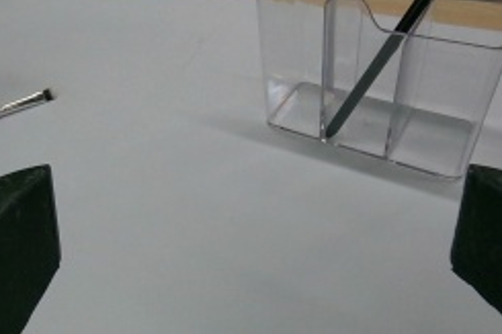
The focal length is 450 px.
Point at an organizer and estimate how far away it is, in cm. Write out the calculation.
Location: (335, 42)
Edges: (260, 5), (498, 73)
Size in pixels = sqrt((498 - 260)^2 + (73 - 5)^2) = 248 px
Actual size ≈ 12.3 cm
Depth = focal length * actual size / size in pixels = 450 * 12.3 / 248 = 22.3 cm
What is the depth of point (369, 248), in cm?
22.7
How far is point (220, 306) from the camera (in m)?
0.216
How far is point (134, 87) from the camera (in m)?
0.370
